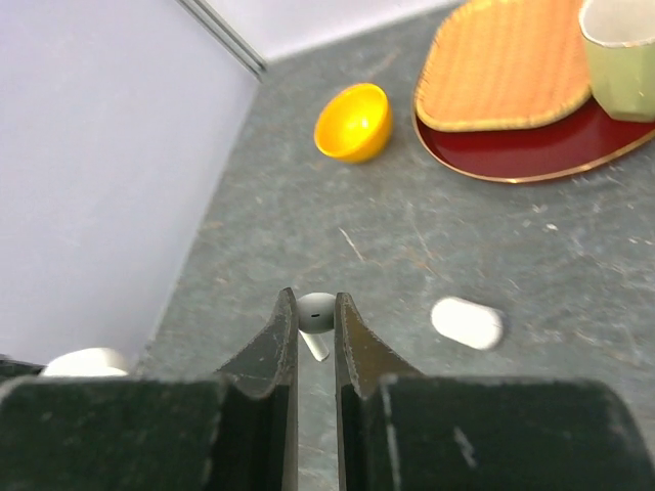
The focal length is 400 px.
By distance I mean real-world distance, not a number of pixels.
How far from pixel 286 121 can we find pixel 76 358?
59.7cm

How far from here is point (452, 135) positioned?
0.480 metres

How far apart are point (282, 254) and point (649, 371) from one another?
0.435m

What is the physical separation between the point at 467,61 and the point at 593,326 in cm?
34.7

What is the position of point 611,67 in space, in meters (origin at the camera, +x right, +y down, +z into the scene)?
(0.224, -0.141, 0.311)

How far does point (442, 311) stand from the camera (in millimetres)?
390

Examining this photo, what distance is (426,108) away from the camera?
49.3 centimetres

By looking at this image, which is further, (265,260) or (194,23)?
(194,23)

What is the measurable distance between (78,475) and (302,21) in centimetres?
85.5

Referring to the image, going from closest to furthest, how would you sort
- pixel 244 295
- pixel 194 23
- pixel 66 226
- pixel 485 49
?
pixel 485 49 → pixel 244 295 → pixel 66 226 → pixel 194 23

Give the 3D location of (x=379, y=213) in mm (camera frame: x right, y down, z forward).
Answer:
(69, -43, 515)

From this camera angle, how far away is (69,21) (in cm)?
64.5

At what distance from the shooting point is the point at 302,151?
0.665m

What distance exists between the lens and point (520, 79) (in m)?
0.451

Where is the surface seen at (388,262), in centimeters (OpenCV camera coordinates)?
(7.5, 1.9, 47.8)

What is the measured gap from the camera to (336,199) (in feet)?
1.882

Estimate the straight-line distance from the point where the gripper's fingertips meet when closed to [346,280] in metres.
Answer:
0.359

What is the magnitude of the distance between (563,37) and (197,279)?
2.061ft

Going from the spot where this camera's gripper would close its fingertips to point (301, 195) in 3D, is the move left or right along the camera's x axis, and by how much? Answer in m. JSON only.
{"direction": "left", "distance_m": 0.036}

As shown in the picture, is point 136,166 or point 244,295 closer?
point 244,295

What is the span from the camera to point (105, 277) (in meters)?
0.722

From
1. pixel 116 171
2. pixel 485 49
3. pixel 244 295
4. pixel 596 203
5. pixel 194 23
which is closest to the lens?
pixel 596 203

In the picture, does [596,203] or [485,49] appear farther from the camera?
[485,49]

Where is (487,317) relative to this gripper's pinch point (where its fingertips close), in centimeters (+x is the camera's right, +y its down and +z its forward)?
(15.0, 4.4, 21.4)

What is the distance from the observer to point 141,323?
779mm

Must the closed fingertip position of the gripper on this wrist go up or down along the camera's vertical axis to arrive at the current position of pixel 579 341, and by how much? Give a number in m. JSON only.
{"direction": "down", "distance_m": 0.059}

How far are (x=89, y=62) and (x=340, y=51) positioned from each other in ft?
1.414
